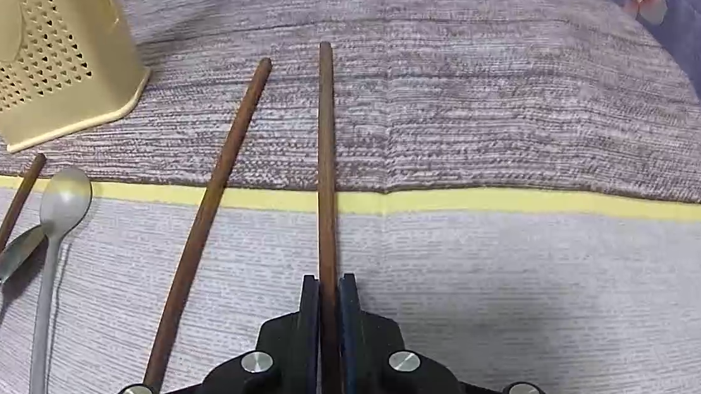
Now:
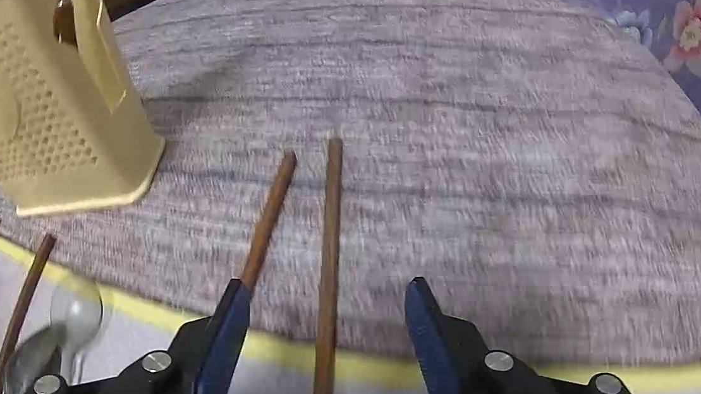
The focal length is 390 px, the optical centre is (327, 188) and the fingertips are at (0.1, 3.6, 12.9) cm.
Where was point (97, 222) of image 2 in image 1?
[87, 137]
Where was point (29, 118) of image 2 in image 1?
[32, 37]
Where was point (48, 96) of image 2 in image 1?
[53, 12]
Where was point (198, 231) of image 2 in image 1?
[183, 124]
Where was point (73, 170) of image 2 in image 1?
[67, 88]
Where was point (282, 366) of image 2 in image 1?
[266, 211]
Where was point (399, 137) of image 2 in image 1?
[362, 43]
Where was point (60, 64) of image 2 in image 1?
out of view
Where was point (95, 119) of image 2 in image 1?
[93, 33]
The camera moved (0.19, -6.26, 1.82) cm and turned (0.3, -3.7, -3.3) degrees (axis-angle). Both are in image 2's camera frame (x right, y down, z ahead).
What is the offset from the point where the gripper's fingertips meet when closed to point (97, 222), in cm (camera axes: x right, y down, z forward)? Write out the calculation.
In image 1: (87, 137)
Lens distortion: too large to triangulate
Estimated depth ≈ 21.3 cm
Right of the camera ≈ -14.5 cm
Down from the camera ≈ 2.1 cm
Offset = (right, down, depth) - fingertips = (-14.5, 2.1, 21.3) - (0.1, 3.6, 12.9) = (-14.6, -1.5, 8.4) cm
Is that point where the fingertips would close? no
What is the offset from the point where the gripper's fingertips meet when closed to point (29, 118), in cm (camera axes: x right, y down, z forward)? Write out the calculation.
In image 1: (32, 37)
Lens distortion: too large to triangulate
Estimated depth ≈ 16.7 cm
Right of the camera ≈ -16.6 cm
Down from the camera ≈ -3.9 cm
Offset = (right, down, depth) - fingertips = (-16.6, -3.9, 16.7) - (0.1, 3.6, 12.9) = (-16.7, -7.5, 3.8) cm
Is that point where the fingertips would close? no
